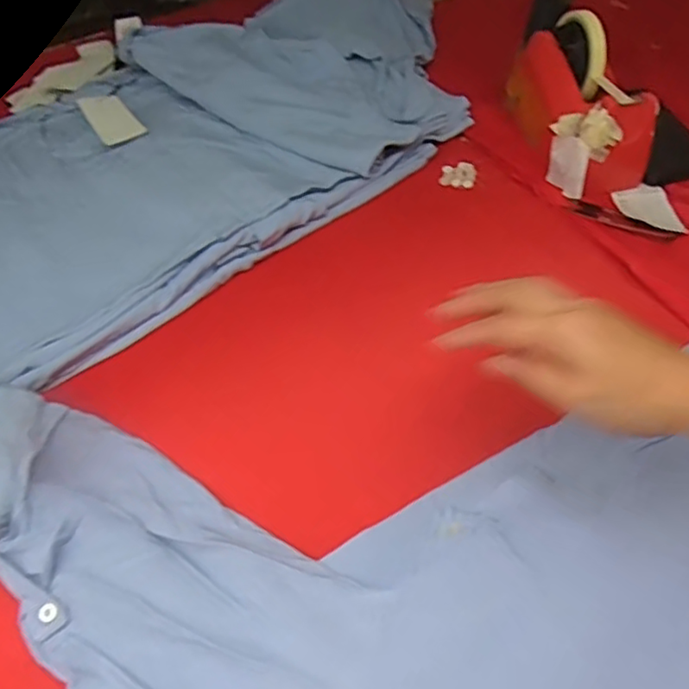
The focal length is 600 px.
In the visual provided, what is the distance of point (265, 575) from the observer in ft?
1.223

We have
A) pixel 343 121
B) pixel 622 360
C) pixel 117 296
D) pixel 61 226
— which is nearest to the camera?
pixel 622 360

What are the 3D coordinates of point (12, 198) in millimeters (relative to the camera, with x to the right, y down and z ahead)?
(-331, -146, 602)

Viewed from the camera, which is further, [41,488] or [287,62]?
[287,62]

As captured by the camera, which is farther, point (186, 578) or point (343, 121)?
point (343, 121)

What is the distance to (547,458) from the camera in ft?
1.386

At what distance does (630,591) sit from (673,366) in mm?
148

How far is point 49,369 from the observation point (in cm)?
47.9

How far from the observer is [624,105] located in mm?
564

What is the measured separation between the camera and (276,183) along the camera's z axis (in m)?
0.593

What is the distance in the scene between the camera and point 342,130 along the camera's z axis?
2.174ft

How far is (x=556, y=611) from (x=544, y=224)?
364 mm

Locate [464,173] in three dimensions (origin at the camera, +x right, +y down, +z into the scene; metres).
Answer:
(0.127, -0.182, 0.641)

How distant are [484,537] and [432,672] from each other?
0.283ft

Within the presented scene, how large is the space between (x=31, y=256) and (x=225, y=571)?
348 mm

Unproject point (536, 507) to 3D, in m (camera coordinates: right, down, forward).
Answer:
(0.127, 0.107, 0.398)

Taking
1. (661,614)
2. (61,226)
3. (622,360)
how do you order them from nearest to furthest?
1. (622,360)
2. (661,614)
3. (61,226)

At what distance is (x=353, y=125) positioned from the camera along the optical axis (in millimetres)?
665

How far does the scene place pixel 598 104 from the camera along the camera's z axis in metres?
0.564

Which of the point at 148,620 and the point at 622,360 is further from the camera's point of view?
the point at 148,620

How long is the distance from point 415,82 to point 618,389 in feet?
1.717

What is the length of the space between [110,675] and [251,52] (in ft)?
2.165

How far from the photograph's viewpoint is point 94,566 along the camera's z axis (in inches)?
15.22
